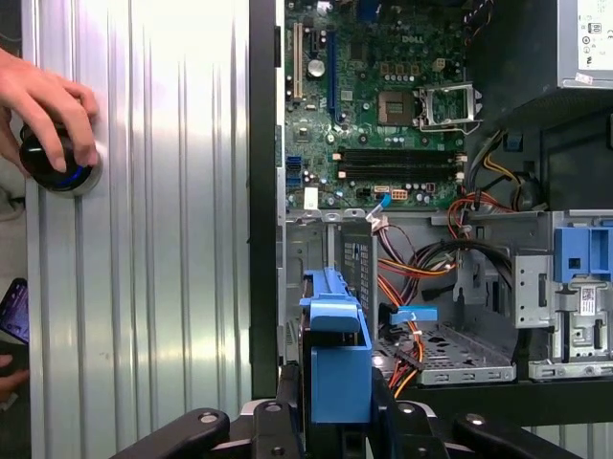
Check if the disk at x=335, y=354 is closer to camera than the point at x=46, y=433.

Yes.

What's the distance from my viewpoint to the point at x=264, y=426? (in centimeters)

10.0 cm.

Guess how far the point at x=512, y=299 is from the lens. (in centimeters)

31.6 cm.

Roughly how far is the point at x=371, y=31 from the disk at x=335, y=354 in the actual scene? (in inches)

17.0 in.

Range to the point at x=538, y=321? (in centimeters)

31.3 cm.

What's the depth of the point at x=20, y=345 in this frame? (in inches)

22.6 in.

